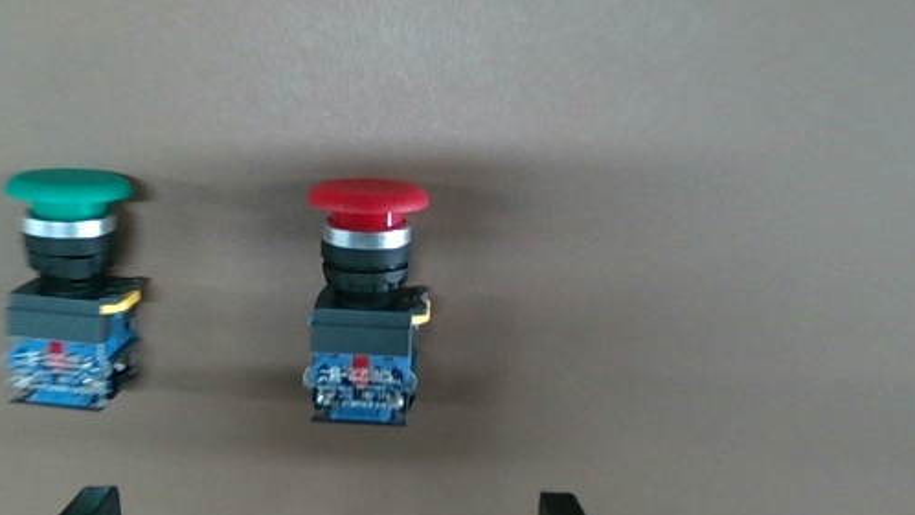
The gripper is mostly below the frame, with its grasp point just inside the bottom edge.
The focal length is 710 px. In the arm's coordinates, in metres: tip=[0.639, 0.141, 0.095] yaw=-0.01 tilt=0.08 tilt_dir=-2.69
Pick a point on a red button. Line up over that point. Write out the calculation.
Red button: pixel (362, 304)
Spot straight below the gripper: (363, 399)
Gap right in the picture ~ 0.001 m
Gap up in the picture ~ 0.031 m
Picture right, in the arm's axes = (cos(yaw), sin(yaw)) = (cos(-0.01), sin(-0.01)) = (1.000, -0.010)
Picture up, in the arm's axes = (-sin(yaw), cos(yaw)) = (0.010, 1.000)
Move = gap right * picture right + gap up * picture up = 0.001 * (1.000, -0.010) + 0.031 * (0.010, 1.000) = (0.001, 0.031) m
Target = tip + move = (0.639, 0.141) + (0.001, 0.031) = (0.640, 0.172) m
Distance to move = sqrt(0.001**2 + 0.031**2) = 0.031 m
Lined up to begin with (within 0.02 m)? 0.031 >= 0.02, so no
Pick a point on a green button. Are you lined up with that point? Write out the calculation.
Green button: pixel (67, 287)
Spot straight below the gripper: (363, 399)
Gap right in the picture ~ -0.099 m
Gap up in the picture ~ 0.037 m
Picture right, in the arm's axes = (cos(yaw), sin(yaw)) = (cos(-0.01), sin(-0.01)) = (1.000, -0.010)
Picture up, in the arm's axes = (-sin(yaw), cos(yaw)) = (0.010, 1.000)
Move = gap right * picture right + gap up * picture up = -0.099 * (1.000, -0.010) + 0.037 * (0.010, 1.000) = (-0.099, 0.038) m
Target = tip + move = (0.639, 0.141) + (-0.099, 0.038) = (0.540, 0.179) m
Distance to move = sqrt((-0.099)**2 + 0.038**2) = 0.106 m
Lined up (within 0.02 m)? 0.106 >= 0.02, so no
